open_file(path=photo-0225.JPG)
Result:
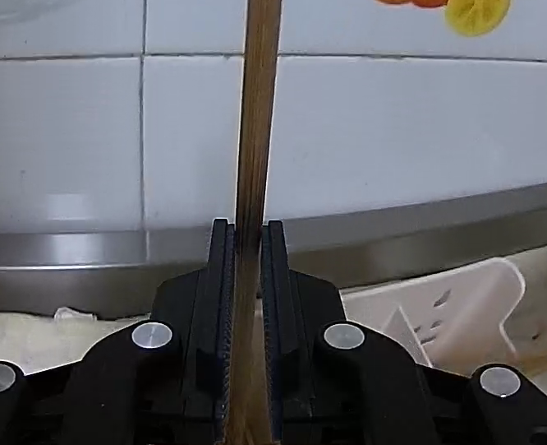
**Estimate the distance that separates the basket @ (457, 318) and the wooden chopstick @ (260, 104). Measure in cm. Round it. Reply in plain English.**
It's about 23cm.

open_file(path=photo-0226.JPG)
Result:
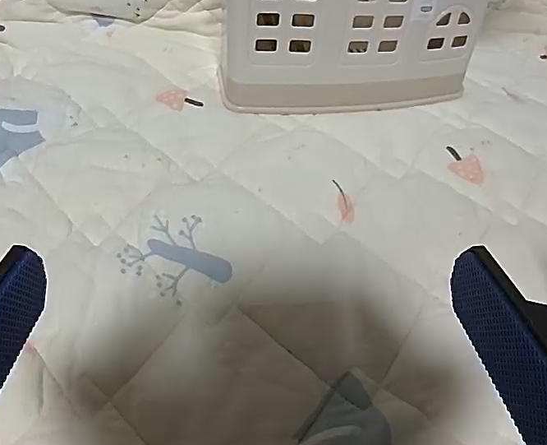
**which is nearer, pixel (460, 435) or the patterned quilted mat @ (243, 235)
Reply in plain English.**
Pixel (460, 435).

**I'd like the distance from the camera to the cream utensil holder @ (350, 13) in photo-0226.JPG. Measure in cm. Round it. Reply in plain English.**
The camera is 30cm from the cream utensil holder @ (350, 13) in photo-0226.JPG.

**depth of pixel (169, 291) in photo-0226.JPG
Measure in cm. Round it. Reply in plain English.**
Somewhere near 25cm.

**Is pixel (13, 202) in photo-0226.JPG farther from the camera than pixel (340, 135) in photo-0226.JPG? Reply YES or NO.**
NO.

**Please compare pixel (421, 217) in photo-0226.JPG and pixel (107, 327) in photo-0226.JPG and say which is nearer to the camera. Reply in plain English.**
Pixel (107, 327) in photo-0226.JPG is closer to the camera.

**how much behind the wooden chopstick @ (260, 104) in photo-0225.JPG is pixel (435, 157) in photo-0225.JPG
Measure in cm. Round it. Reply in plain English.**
21cm farther.

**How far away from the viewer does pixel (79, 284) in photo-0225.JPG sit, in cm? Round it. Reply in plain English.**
Looks like 26cm.

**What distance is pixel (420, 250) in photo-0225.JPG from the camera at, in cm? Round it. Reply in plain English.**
The depth is 34cm.

